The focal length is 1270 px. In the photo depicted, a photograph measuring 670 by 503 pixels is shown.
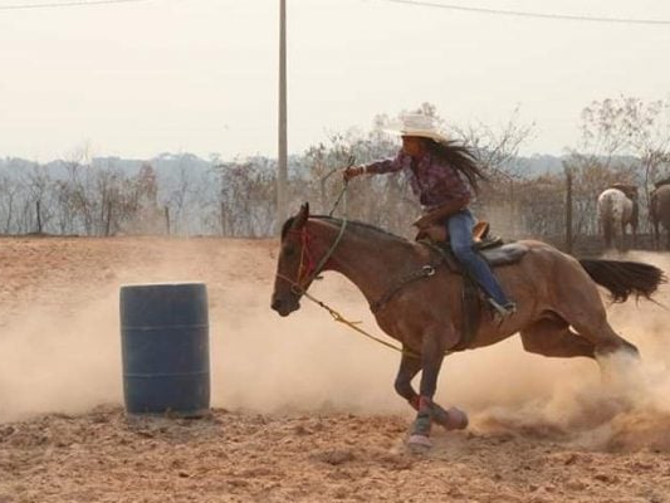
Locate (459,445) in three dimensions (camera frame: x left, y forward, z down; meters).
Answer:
(-0.88, 8.96, 1.37)

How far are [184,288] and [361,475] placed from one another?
2914mm

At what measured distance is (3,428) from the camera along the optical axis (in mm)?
9870

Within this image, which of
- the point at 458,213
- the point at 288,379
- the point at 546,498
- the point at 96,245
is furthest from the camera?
the point at 96,245

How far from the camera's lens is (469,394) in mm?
10865

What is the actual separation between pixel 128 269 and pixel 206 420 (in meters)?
11.5

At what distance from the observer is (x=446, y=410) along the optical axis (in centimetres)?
949

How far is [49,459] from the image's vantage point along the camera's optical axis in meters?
8.66

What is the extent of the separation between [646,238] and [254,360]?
745 inches

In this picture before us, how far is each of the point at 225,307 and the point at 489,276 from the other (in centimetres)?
890

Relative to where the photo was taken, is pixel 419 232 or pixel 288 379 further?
pixel 288 379

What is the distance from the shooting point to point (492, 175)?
2801 cm

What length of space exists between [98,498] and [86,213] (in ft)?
93.2

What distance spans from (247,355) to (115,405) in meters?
2.46

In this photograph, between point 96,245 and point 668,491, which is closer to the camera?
point 668,491

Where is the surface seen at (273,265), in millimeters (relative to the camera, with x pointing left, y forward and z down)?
(1089, 22411, 256)

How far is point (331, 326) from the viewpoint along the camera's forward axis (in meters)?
13.9

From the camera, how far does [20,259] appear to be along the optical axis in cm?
2248

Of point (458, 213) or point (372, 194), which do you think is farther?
point (372, 194)

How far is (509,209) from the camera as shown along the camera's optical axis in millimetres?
29173

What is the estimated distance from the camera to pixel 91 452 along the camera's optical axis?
890cm

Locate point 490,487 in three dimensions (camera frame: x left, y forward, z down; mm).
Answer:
(-930, 7578, 1406)

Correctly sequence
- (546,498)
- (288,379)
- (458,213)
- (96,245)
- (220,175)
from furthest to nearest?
(220,175)
(96,245)
(288,379)
(458,213)
(546,498)
